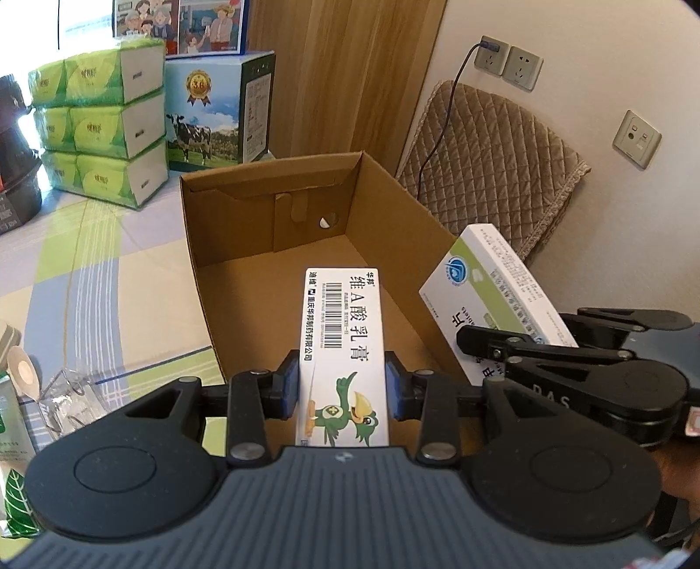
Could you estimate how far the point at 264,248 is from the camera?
1.316 ft

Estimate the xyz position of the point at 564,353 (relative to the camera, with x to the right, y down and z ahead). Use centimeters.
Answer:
(9.8, 3.4, 11.8)

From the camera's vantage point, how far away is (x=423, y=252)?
0.32 m

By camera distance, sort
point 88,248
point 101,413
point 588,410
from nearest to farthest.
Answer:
point 588,410, point 101,413, point 88,248

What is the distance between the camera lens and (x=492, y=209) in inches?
25.94

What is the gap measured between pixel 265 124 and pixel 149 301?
375mm

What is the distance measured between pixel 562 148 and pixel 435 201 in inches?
14.09

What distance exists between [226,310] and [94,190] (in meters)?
0.34

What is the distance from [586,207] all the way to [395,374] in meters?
0.66

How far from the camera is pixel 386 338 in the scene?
0.35m

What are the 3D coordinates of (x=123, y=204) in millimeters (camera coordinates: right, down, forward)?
(-343, -115, 417)

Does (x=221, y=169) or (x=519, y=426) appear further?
(x=221, y=169)

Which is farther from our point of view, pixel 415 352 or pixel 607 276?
pixel 607 276

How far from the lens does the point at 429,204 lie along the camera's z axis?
31.68 inches

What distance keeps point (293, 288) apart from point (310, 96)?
0.49m

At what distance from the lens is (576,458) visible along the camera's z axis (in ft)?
0.16

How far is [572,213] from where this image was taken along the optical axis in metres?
0.56

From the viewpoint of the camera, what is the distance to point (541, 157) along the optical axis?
0.53 meters

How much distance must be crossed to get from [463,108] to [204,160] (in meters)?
0.57

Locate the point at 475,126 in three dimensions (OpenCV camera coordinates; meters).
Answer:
(0.301, -0.343, 0.640)

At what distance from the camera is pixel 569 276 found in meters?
0.61

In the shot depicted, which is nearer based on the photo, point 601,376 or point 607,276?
point 601,376

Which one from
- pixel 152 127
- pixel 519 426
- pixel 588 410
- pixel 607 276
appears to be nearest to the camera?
pixel 519 426
